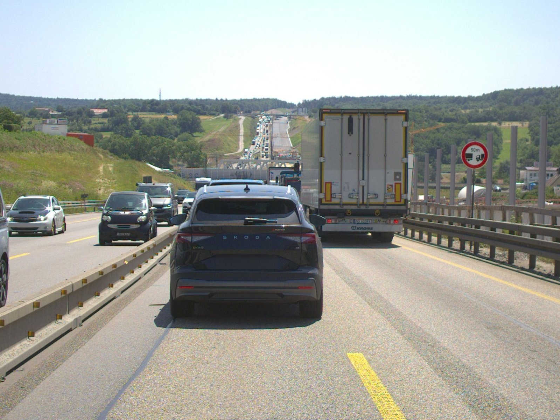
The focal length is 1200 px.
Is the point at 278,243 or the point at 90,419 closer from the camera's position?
the point at 90,419

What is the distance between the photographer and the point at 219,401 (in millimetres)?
8783

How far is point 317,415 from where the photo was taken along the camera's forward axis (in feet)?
26.6

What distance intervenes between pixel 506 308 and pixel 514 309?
0.20 m

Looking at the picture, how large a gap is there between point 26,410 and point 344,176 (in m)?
26.6

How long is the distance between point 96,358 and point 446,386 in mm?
3287

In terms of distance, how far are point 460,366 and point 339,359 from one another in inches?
43.0

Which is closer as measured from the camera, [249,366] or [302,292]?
[249,366]

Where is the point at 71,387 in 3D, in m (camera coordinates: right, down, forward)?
(-1.62, 1.37, 9.28)

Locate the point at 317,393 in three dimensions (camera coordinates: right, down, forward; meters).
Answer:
(0.29, 1.38, 9.08)

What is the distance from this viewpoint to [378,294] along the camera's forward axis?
59.1ft

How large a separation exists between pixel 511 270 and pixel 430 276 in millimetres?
2591

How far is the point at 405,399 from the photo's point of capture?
8.95 meters

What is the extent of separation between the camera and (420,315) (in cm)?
1511

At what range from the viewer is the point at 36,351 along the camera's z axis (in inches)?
412

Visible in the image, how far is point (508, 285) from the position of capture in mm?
20216

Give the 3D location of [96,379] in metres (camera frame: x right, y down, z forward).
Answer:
(-1.47, 1.36, 9.65)

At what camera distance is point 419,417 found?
8.20 m

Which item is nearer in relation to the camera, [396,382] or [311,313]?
[396,382]

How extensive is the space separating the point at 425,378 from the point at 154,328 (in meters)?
4.32

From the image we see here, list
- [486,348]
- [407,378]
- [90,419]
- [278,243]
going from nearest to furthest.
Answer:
[90,419] < [407,378] < [486,348] < [278,243]

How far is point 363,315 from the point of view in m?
15.0

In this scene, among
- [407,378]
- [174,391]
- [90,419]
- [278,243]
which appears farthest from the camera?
[278,243]
